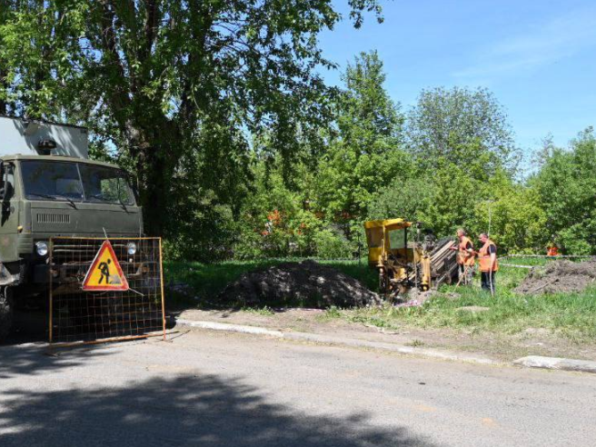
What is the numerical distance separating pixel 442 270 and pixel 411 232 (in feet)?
5.22

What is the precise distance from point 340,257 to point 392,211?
5037 mm

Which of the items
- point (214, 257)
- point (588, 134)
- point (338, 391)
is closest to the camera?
point (338, 391)

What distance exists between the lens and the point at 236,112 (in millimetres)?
12970

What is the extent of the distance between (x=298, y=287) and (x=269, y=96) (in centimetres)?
446

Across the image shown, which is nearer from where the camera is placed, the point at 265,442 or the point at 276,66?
the point at 265,442

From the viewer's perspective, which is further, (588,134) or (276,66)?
(588,134)

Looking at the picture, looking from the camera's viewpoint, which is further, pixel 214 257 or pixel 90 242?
pixel 214 257

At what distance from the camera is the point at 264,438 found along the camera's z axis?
5.47 m

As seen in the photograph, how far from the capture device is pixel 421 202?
41.6 meters

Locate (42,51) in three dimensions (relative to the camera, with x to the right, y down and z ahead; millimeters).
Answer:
(-4782, -3218, 12414)

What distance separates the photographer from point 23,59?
1158 centimetres

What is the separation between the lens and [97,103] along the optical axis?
14.1 m

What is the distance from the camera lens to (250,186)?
16.2 m

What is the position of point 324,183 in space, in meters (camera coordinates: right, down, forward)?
(1.81, -2.76, 46.18)

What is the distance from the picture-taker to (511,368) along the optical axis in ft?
28.8

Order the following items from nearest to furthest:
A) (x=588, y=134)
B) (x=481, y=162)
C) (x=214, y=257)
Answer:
(x=214, y=257) < (x=588, y=134) < (x=481, y=162)

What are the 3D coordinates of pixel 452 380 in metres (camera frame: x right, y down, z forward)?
(1.76, 1.78, 7.91)

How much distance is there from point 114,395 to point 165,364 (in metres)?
1.72

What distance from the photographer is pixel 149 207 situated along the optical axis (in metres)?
14.9

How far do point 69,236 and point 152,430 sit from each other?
16.7ft

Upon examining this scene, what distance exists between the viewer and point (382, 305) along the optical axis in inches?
587

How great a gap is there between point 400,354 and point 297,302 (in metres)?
5.19
